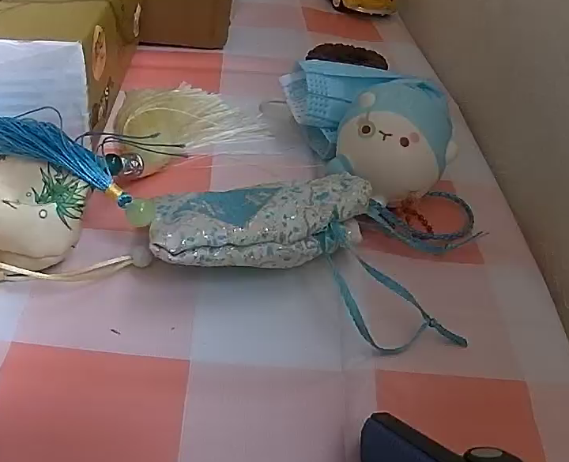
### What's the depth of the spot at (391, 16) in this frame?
That's 0.453 meters.

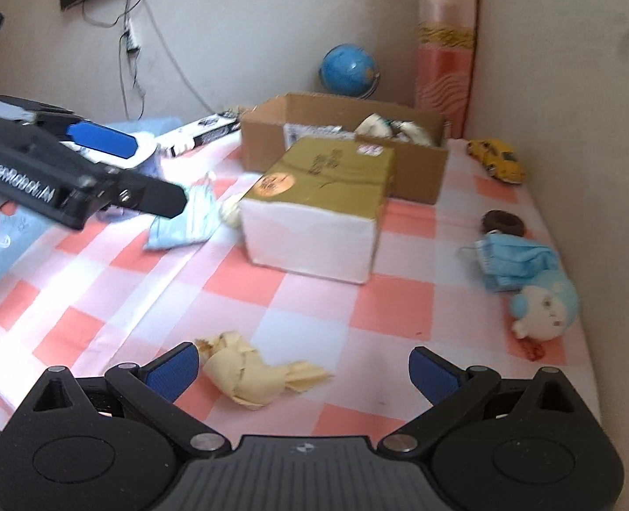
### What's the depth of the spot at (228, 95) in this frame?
That's 1.338 meters.

